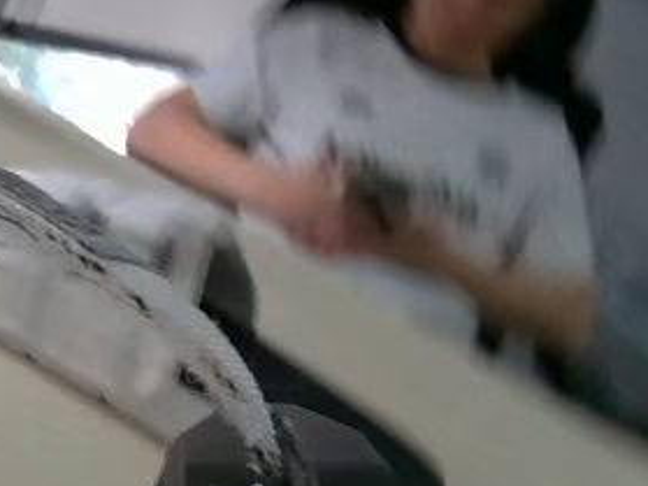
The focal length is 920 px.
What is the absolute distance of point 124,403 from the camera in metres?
0.336

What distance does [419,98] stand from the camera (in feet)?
3.769

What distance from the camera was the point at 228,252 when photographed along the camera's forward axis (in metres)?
0.357

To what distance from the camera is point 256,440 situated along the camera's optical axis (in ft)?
0.264

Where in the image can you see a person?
[428,112]

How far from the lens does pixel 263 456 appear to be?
78 mm

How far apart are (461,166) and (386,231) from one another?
6.00 inches

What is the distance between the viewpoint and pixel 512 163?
1148 millimetres

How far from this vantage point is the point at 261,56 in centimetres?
117.5

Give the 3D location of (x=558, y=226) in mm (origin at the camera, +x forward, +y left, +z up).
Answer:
(1154, -274, 15)

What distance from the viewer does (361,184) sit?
103.0 cm

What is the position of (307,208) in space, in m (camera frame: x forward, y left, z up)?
(1.006, 0.020, 0.035)
